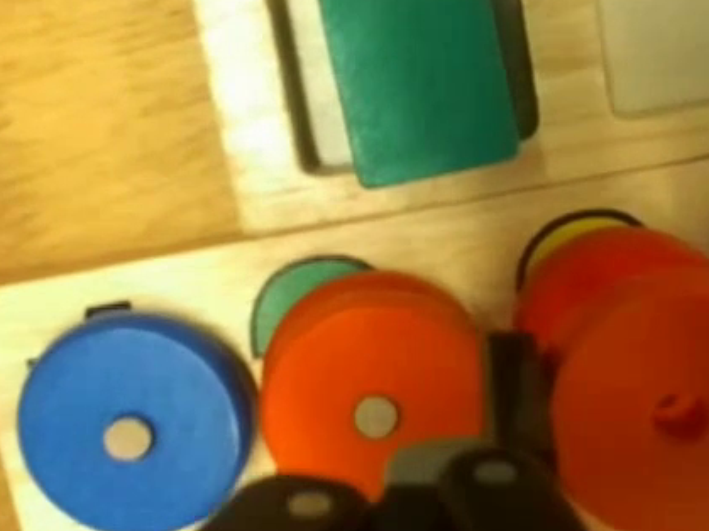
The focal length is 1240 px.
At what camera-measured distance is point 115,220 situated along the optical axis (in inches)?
8.70

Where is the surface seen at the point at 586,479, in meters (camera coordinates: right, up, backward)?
(0.031, -0.029, -0.164)

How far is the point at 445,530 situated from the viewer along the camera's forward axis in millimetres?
120

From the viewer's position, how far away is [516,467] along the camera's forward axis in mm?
126

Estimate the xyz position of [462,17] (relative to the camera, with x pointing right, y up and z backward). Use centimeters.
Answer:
(1.5, 3.5, -17.3)

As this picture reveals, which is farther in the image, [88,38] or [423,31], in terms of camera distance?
[88,38]

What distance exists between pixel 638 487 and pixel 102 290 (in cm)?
9.6

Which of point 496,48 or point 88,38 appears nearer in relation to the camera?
point 496,48

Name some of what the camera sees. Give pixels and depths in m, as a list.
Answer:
- red disc (596,271): 0.181 m
- blue disc (137,383): 0.203 m
- peg board (471,247): 0.205 m
- orange disc (681,472): 0.162 m
- green block (418,60): 0.175 m

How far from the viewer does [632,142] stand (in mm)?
198

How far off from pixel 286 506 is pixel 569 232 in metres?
0.099

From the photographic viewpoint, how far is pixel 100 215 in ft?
0.725

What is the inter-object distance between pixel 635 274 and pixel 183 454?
80 mm

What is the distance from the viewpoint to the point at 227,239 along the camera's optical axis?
0.721ft

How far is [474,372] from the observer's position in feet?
0.618

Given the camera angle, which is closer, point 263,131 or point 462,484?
point 462,484

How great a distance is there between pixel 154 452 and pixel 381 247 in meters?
0.050

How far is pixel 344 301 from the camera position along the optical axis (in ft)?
0.624
